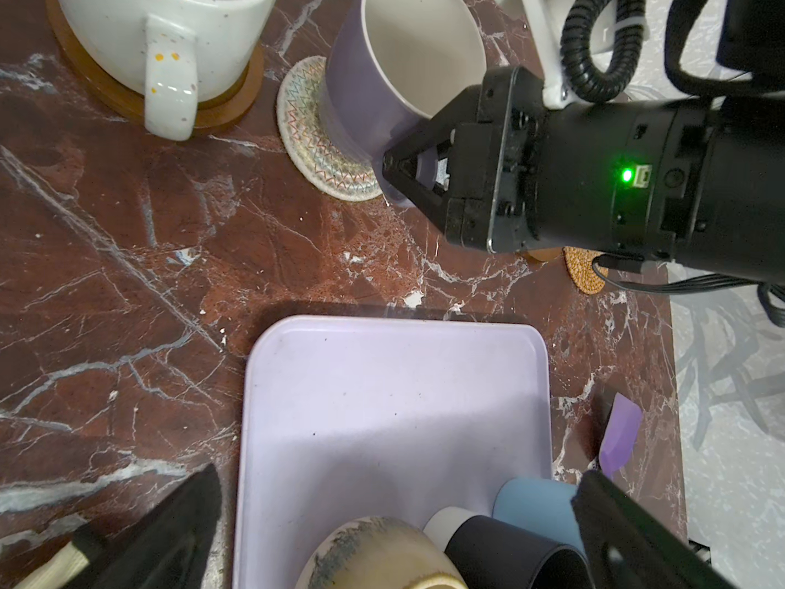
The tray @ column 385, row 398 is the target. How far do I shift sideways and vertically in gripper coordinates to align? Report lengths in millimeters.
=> 6 left, 118 down
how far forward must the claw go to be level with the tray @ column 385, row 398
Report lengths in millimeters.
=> 158
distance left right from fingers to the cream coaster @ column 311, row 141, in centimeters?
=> 5.9 left
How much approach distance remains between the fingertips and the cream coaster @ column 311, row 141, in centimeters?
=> 22.3
